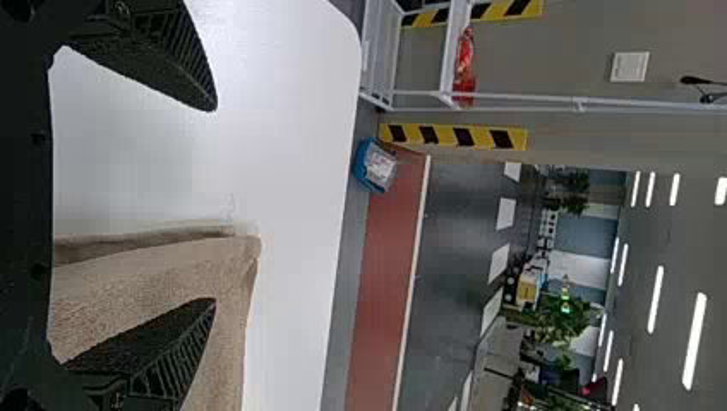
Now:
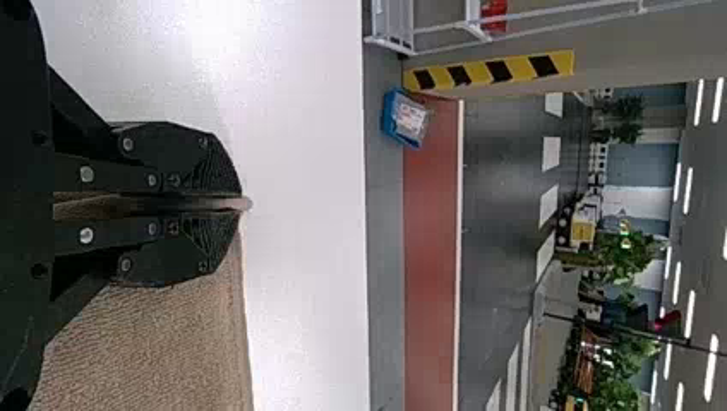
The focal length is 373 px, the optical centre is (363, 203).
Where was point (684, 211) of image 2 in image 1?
[619, 283]
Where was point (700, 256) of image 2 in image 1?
[629, 326]
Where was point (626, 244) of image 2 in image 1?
[566, 308]
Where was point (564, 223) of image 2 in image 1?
[512, 281]
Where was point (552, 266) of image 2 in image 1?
[497, 322]
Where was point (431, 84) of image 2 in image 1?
[402, 138]
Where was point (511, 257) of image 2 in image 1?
[459, 309]
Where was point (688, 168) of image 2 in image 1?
[624, 244]
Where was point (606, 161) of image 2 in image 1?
[554, 228]
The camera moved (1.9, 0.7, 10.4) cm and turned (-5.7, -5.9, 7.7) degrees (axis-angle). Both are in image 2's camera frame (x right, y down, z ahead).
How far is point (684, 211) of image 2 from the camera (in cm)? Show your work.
Same point in image 1: (619, 283)
Lens distortion: small
Without the rotation = (619, 283) rotated by (5.7, 5.9, -7.7) degrees = (683, 210)
Disparity in x = 683 - 684 = -1 px, too small to triangulate
Depth: about 982.5 cm
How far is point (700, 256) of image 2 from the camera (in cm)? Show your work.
Same point in image 1: (629, 326)
Lens distortion: small
Without the rotation = (629, 326) rotated by (5.7, 5.9, -7.7) degrees = (697, 254)
Disparity in x = 697 - 700 = -3 px, too small to triangulate
Depth: about 796.2 cm
